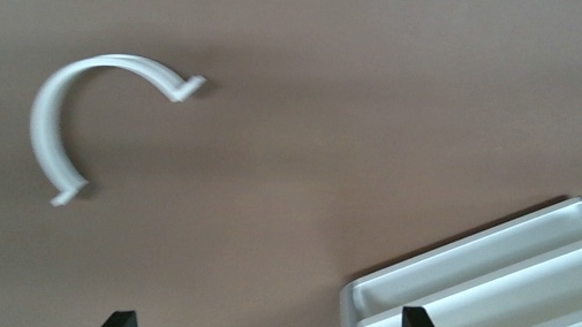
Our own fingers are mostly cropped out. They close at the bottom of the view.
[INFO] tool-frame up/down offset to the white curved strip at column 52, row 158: 28 millimetres up.
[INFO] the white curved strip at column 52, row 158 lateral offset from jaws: 238 millimetres to the left.
